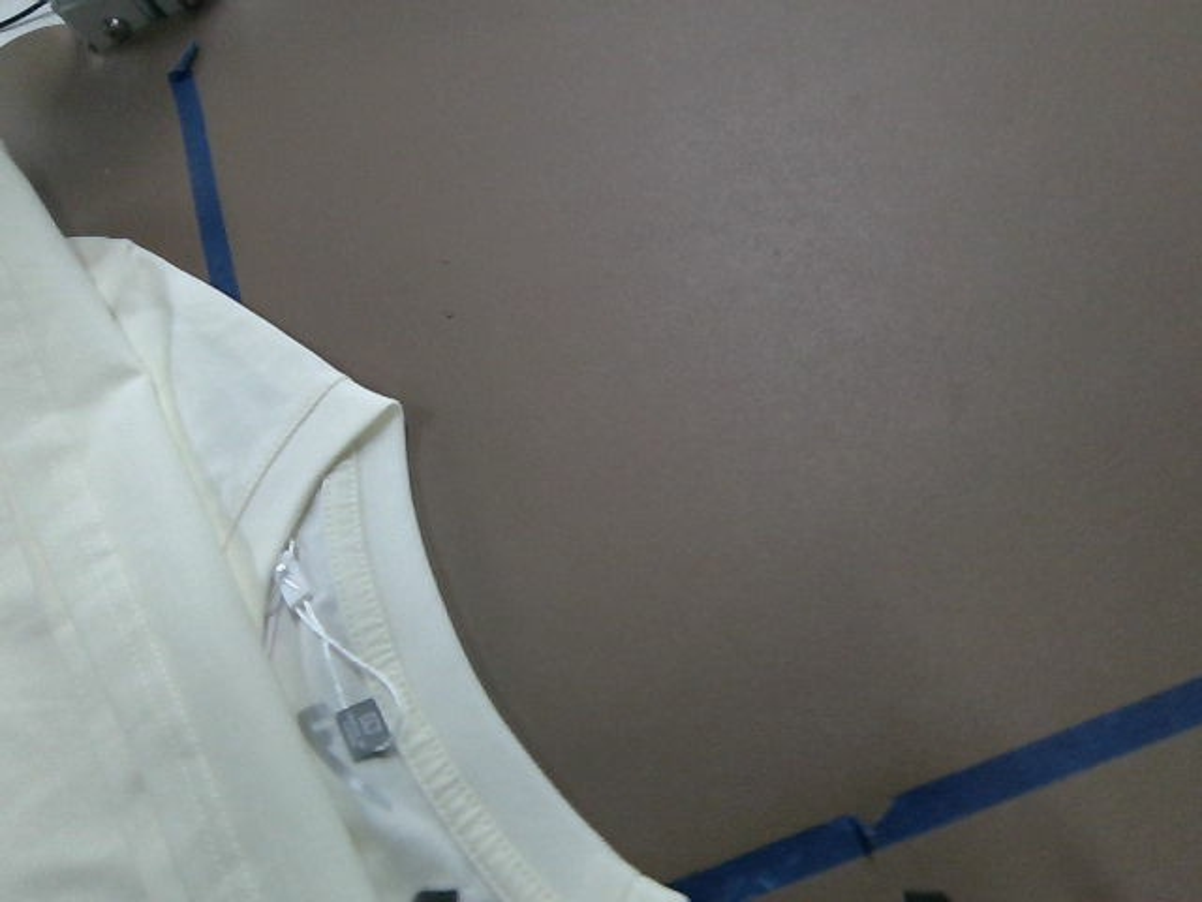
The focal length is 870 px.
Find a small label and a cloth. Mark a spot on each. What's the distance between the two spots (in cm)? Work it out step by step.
Small label: pixel (361, 722), depth ≈ 24.7 cm
Cloth: pixel (181, 446), depth ≈ 29.2 cm
Offset in the image plane ≈ 10.7 cm
Depth offset = 29.2 − 24.7 = 4.5 cm
Distance = √(offset in the image plane² + depth offset²) = √(10.7² + 4.5²) = 11.6 cm
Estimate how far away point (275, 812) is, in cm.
24.3
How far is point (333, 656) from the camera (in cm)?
25.6
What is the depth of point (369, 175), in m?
0.318
